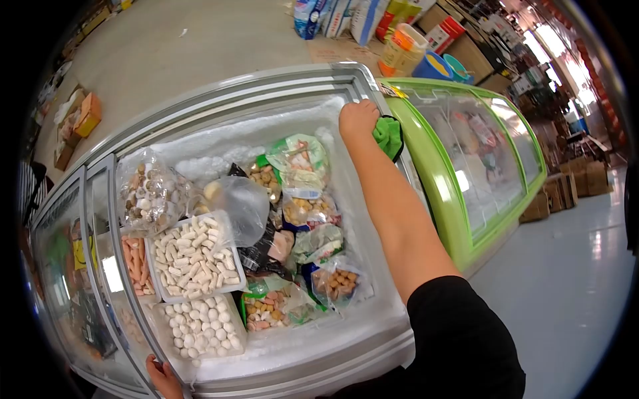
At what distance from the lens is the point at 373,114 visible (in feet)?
1.353

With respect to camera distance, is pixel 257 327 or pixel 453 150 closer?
pixel 257 327

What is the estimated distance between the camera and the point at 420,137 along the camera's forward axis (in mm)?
457

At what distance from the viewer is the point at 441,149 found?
1.409ft

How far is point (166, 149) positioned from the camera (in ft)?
1.240

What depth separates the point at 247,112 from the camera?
43.5cm

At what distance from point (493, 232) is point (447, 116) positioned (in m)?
0.521

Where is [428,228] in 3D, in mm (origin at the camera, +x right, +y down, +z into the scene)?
(134, 33, 252)

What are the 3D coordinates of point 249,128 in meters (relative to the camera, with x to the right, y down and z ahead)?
(-0.208, -0.198, 0.476)

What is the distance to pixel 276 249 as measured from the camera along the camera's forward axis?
1.895 ft

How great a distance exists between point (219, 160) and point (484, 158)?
115.7 cm

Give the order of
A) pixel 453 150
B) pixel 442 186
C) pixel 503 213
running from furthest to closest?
pixel 453 150 > pixel 503 213 > pixel 442 186

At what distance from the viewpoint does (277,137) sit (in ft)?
1.957

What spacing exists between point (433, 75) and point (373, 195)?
6.052 ft

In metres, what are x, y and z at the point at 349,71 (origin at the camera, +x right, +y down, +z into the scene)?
(0.055, -0.357, 0.463)

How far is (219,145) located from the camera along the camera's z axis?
0.483m

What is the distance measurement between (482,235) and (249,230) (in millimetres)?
644

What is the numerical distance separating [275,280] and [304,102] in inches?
20.89

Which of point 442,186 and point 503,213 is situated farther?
point 503,213

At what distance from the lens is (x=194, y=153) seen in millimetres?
451

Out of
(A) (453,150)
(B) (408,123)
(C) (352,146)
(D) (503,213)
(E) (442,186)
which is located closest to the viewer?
(C) (352,146)

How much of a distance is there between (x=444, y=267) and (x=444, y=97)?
0.755 meters

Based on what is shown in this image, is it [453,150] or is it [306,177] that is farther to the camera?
[453,150]
